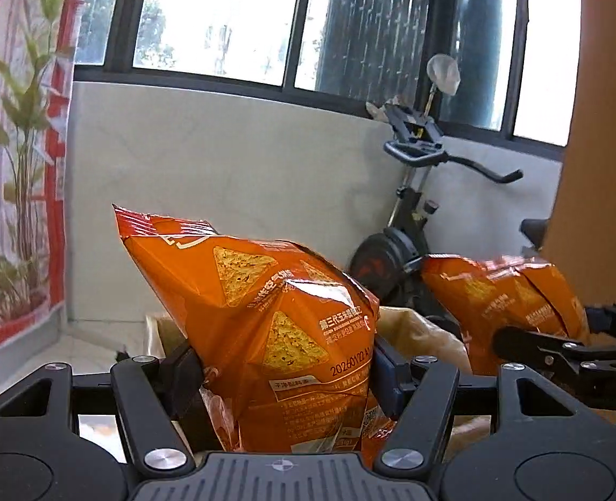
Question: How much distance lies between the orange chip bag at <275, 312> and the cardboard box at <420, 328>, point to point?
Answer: roughly 32.9 centimeters

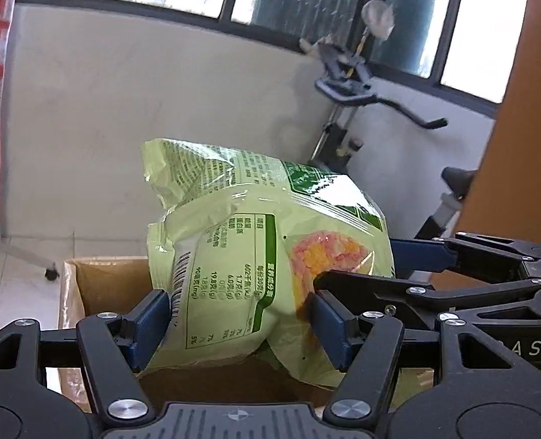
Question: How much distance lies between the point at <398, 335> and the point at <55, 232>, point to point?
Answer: roughly 162.9 centimeters

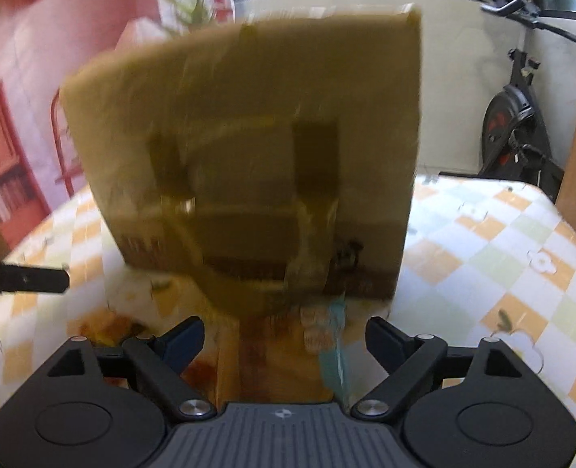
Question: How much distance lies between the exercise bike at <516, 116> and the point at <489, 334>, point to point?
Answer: roughly 106.2 centimeters

